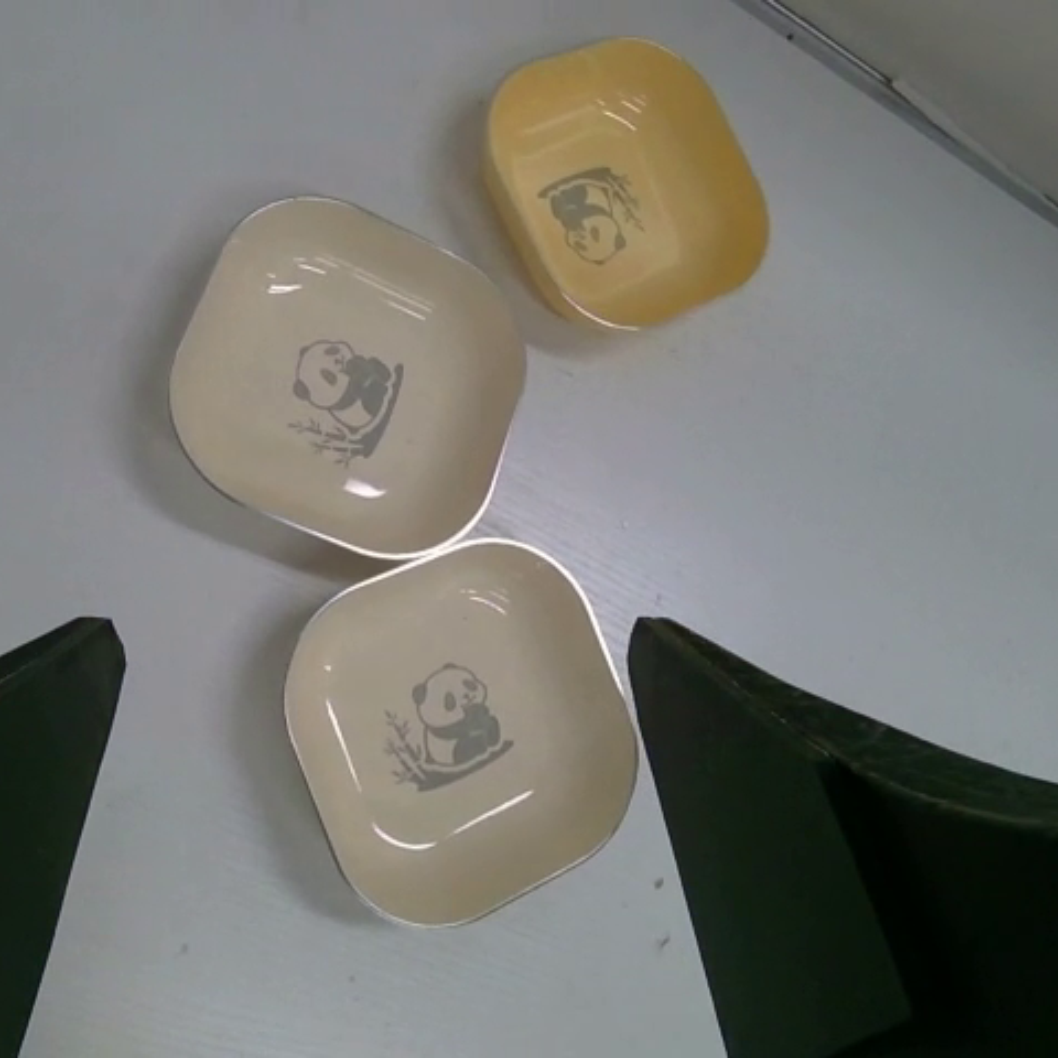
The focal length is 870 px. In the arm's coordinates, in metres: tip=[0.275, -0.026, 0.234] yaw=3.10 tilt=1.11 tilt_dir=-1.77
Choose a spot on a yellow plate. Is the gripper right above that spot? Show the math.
Yellow plate: pixel (627, 192)
Where the gripper would land: (227, 680)
Error right in the image ≈ 0.198 m
Error up in the image ≈ 0.255 m
Image right, in the arm's axes = (cos(yaw), sin(yaw)) = (cos(3.10), sin(3.10)) = (-0.999, 0.042)
Image up, in the arm's axes = (-sin(yaw), cos(yaw)) = (-0.042, -0.999)
Move = error right × image right + error up × image up = 0.198 × (-0.999, 0.042) + 0.255 × (-0.042, -0.999) = (-0.209, -0.246) m
Goal = tip + move = (0.275, -0.026) + (-0.209, -0.246) = (0.066, -0.272) m
Distance to move = √((-0.209)² + (-0.246)²) = 0.323 m
Lined up (within 0.02 m)? 0.323 ≥ 0.02, so no
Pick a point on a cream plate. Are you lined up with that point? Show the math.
Cream plate: pixel (459, 726)
Where the gripper would land: (227, 680)
Error right in the image ≈ 0.103 m
Error up in the image ≈ -0.019 m
Image right, in the arm's axes = (cos(yaw), sin(yaw)) = (cos(3.10), sin(3.10)) = (-0.999, 0.042)
Image up, in the arm's axes = (-sin(yaw), cos(yaw)) = (-0.042, -0.999)
Move = error right × image right + error up × image up = 0.103 × (-0.999, 0.042) + (-0.019) × (-0.042, -0.999) = (-0.102, 0.023) m
Goal = tip + move = (0.275, -0.026) + (-0.102, 0.023) = (0.173, -0.003) m
Distance to move = √((-0.102)² + 0.023²) = 0.105 m
Lined up (within 0.02 m)? 0.105 ≥ 0.02, so no
